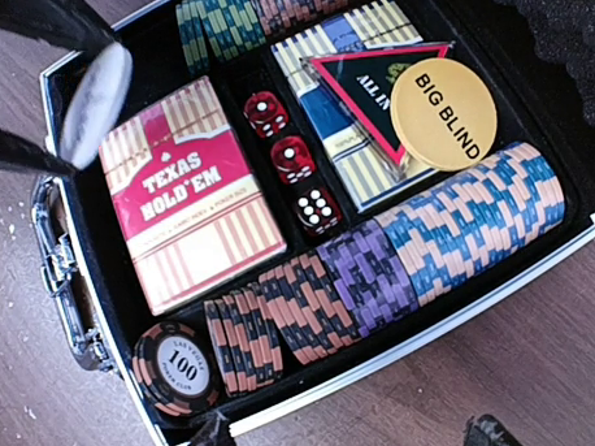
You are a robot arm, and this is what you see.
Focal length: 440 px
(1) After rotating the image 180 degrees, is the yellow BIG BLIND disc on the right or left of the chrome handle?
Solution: left
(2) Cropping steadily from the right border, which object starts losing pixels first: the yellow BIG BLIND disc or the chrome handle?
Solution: the yellow BIG BLIND disc
